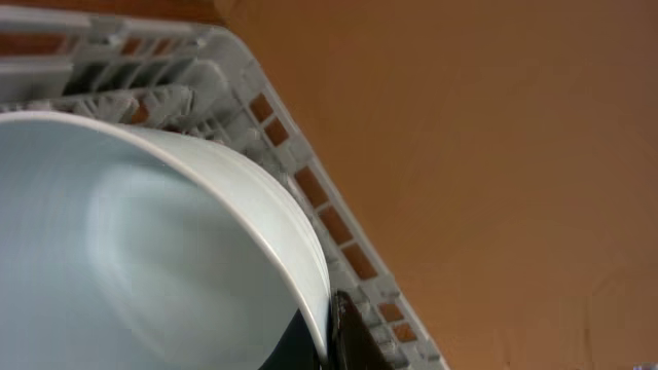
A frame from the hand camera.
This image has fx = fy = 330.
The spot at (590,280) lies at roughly 42.8 centimeters from the camera.
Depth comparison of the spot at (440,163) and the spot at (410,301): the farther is the spot at (410,301).
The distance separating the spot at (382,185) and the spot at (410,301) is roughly 19.7 centimeters.
